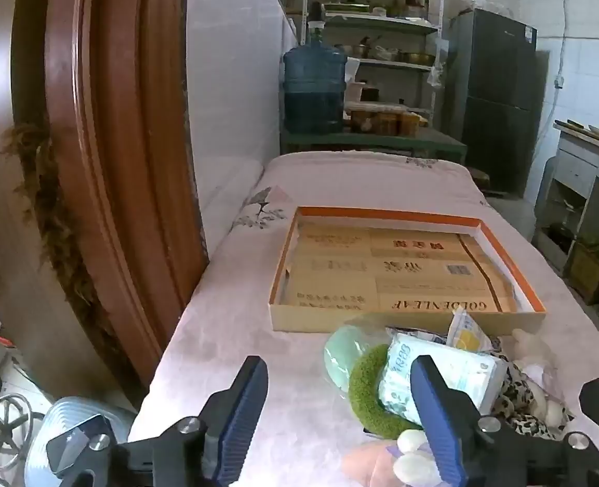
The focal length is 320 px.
Is the camera closer to the spot at (269,270) than to the spot at (373,323)? Reply YES or NO.
NO
Am I right that the spot at (536,57) is closer to the camera than the spot at (242,167), or not? Reply YES or NO.
NO
What's the depth of the spot at (412,50) in this frame?
The z-distance from the camera to the spot at (412,50) is 211 centimeters.
How far is the spot at (585,115) from me, looking through this camera?
Seen from the camera, the spot at (585,115) lies at a depth of 137 centimeters.
Please estimate how far the spot at (269,270) lies from the spot at (412,50).
Going straight from the spot at (269,270) to the spot at (412,50) covers 251 centimeters.
Give me the range from the camera to the spot at (533,404).
The spot at (533,404) is at a depth of 16 centimeters.
